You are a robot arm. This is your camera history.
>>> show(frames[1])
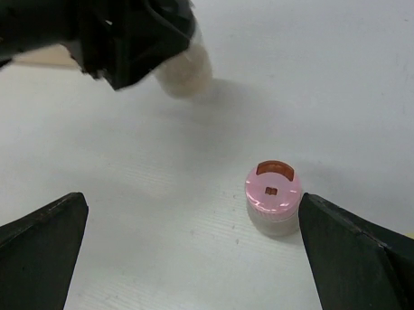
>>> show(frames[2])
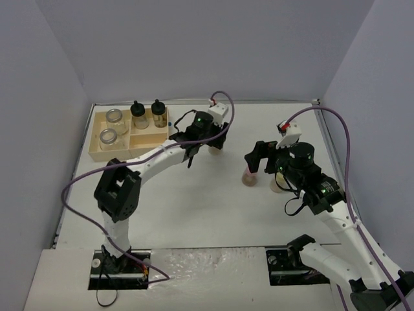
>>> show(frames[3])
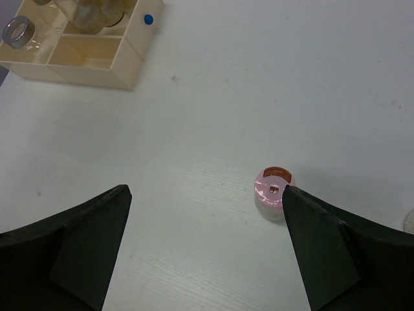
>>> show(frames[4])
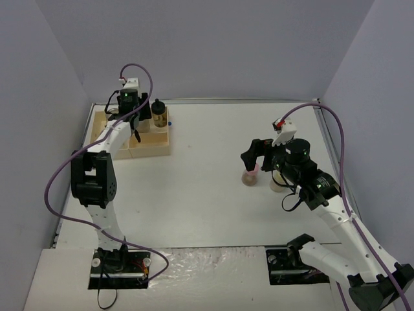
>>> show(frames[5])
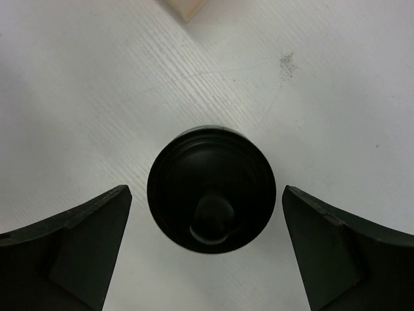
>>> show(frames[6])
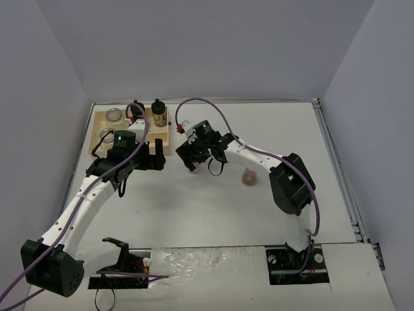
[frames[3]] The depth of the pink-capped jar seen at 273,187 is 11 inches.
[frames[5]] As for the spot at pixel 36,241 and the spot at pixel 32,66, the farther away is the spot at pixel 32,66.
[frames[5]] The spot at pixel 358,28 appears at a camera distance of 8 inches.
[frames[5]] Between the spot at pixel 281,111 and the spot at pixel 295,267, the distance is 6 inches.
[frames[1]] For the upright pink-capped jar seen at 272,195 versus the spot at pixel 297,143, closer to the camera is the upright pink-capped jar seen at 272,195.
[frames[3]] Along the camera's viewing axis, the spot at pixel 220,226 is 15 inches out.
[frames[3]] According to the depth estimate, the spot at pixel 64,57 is 21 inches from the camera.
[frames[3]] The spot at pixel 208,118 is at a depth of 18 inches.
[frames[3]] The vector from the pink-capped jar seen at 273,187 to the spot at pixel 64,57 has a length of 20 inches.
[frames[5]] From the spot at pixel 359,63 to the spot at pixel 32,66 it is 11 inches.
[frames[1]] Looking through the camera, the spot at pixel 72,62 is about 20 inches away.
